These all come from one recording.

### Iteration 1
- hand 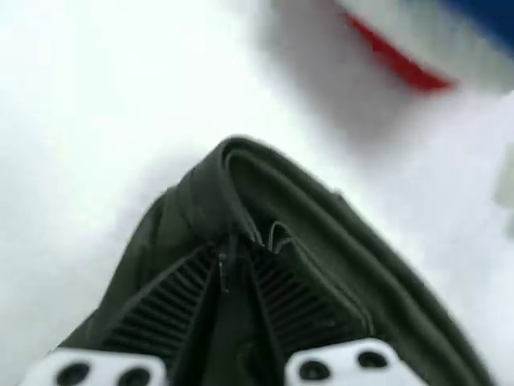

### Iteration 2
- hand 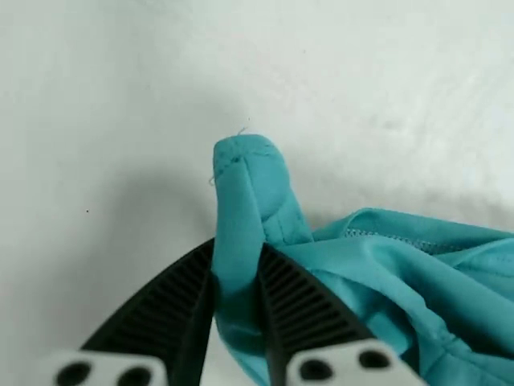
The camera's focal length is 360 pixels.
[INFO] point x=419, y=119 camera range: 191 millimeters
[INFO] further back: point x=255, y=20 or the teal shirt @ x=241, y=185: point x=255, y=20
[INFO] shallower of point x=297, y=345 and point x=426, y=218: point x=297, y=345
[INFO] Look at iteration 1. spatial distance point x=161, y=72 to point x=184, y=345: 116 millimeters
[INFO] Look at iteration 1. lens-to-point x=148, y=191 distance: 158 millimeters
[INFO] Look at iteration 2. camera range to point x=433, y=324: 143 millimeters
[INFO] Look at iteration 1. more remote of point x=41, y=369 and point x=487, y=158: point x=487, y=158
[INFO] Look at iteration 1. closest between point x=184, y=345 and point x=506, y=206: point x=184, y=345
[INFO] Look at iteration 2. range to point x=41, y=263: 188 millimeters
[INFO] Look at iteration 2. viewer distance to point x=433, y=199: 184 millimeters
